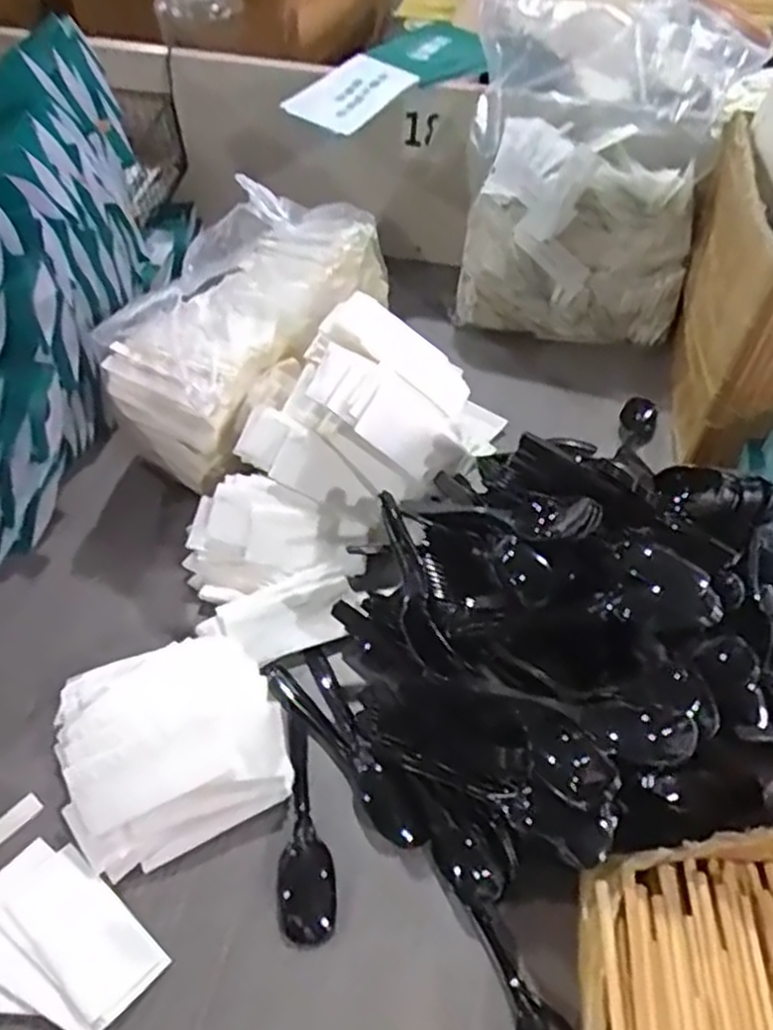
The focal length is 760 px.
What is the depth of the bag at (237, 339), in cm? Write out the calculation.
Edges: (370, 214), (145, 455)
Real size ≈ 29.2 cm
Apparent size = √((370 - 145)² + (455 - 214)²) = 330 px
Depth = focal length · real size / apparent size = 760 · 29.2 / 330 = 67.2 cm
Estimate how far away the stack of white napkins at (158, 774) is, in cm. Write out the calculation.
Edges: (63, 815), (279, 707)
Real size ≈ 15.6 cm
Apparent size = √((279 - 63)² + (815 - 707)²) = 241 px
Depth = focal length · real size / apparent size = 760 · 15.6 / 241 = 49.2 cm
